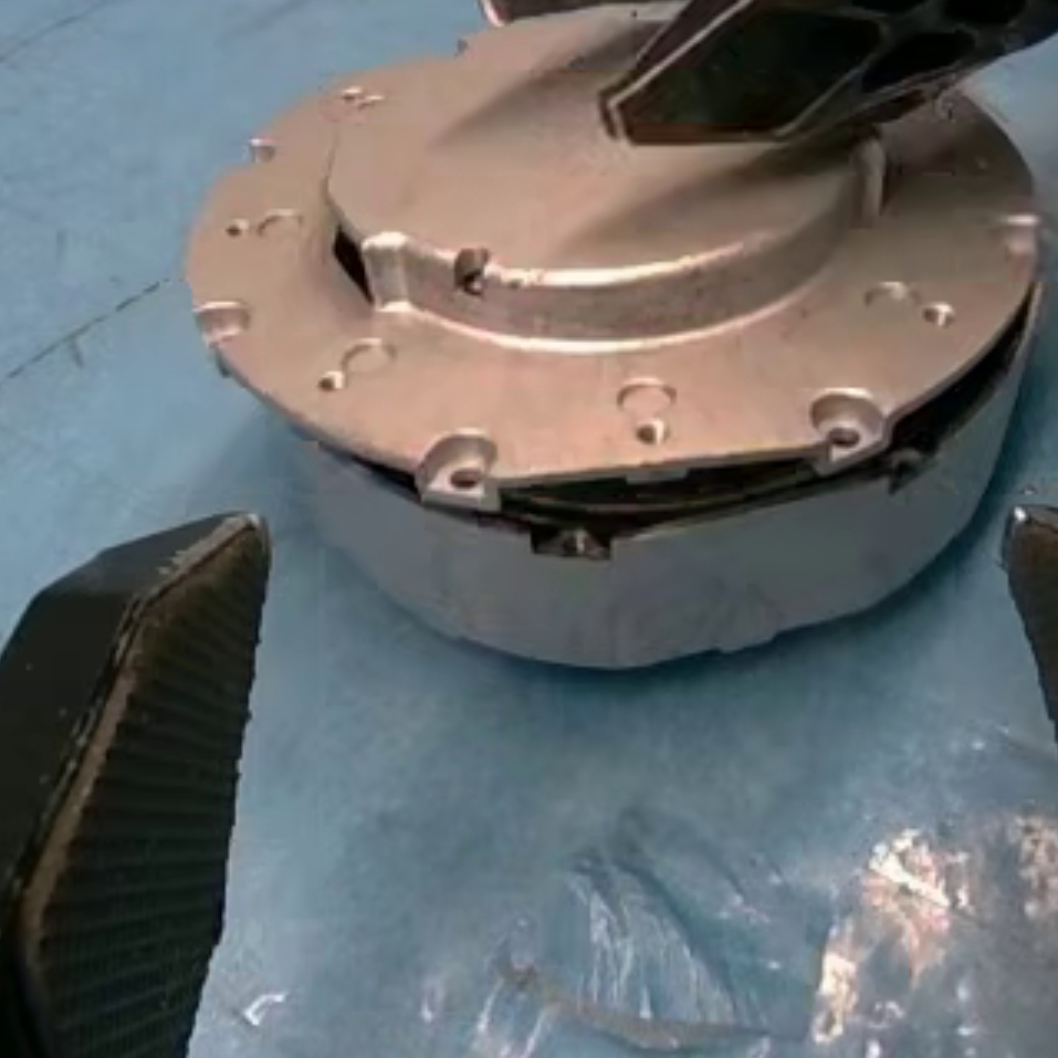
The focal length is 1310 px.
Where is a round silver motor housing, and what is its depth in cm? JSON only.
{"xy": [638, 406], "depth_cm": 12.8}
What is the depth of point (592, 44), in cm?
15.6
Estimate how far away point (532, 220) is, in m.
0.135
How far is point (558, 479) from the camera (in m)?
0.123
